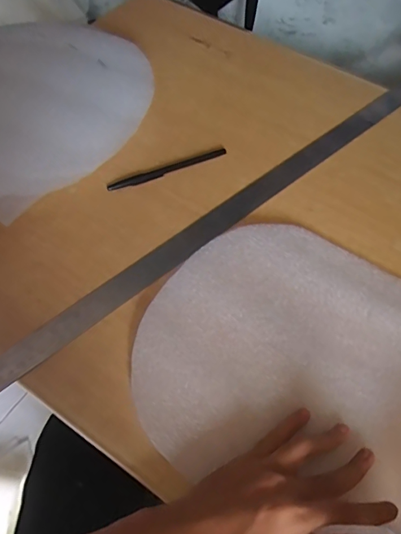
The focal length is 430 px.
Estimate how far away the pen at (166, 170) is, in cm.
49.8
